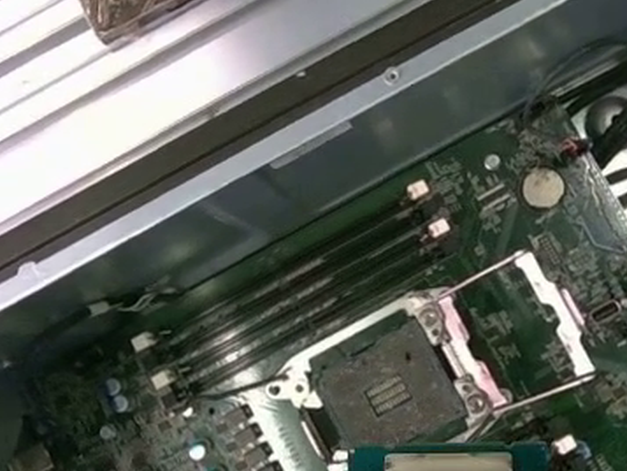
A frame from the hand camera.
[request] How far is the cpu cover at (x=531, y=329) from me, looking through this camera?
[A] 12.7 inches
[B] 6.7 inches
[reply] A
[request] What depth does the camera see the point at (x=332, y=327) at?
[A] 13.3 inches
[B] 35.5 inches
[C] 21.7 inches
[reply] A
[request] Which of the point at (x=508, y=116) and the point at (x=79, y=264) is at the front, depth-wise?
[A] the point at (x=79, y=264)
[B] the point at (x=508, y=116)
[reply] A
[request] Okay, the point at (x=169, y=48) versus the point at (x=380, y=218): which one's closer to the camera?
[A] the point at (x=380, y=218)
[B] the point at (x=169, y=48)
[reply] A
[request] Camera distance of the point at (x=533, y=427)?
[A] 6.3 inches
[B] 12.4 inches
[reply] B
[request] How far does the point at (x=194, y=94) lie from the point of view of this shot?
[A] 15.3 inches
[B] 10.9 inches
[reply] A
